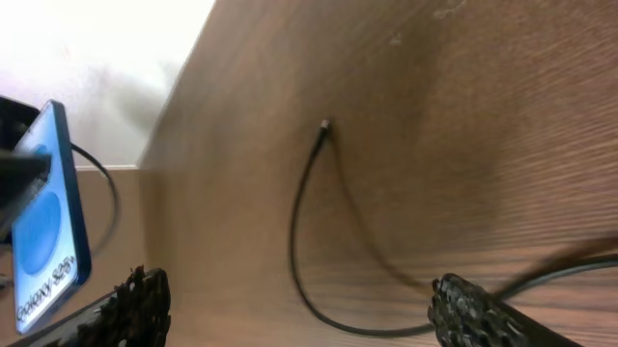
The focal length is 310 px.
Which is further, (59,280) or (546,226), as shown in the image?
(59,280)

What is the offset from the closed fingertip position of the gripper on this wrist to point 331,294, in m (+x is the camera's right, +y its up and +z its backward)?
(0.021, -0.067, -0.166)

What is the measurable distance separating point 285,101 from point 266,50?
0.07 m

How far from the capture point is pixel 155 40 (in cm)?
49.7

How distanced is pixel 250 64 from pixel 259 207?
169 millimetres

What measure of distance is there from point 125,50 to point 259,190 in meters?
0.36

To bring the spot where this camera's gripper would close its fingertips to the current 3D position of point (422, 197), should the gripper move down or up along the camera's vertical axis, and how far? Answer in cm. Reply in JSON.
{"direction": "up", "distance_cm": 2.0}

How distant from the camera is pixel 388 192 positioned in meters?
0.21

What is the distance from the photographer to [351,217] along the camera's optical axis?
24.2 centimetres

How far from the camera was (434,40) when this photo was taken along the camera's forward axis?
0.18 metres

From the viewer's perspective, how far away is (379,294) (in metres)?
0.22

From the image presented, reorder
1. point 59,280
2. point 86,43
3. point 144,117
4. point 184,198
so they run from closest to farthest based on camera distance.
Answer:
point 59,280, point 86,43, point 184,198, point 144,117

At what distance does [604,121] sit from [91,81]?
2.238ft

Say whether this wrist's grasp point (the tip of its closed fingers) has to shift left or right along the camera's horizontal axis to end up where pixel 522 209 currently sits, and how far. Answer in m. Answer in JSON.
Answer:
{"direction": "right", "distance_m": 0.105}

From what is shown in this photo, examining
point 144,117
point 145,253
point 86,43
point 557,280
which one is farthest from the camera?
point 145,253

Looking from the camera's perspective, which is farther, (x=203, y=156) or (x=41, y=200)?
(x=203, y=156)

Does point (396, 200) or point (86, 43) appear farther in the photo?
point (86, 43)

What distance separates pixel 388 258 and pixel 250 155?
21.5 cm

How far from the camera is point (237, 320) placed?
1.344ft

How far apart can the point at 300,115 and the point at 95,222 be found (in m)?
0.85

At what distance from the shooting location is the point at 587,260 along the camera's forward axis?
0.13 metres

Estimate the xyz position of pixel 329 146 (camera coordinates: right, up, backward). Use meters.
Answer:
(0.019, 0.021, -0.261)

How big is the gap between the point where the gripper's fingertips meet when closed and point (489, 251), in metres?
0.12

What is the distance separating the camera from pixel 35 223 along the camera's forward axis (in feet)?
0.69

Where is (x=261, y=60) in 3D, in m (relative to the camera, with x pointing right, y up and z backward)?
(-0.050, 0.126, -0.351)

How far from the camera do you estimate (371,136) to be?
0.738 ft

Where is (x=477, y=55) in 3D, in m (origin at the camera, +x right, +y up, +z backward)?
(0.091, 0.062, -0.166)
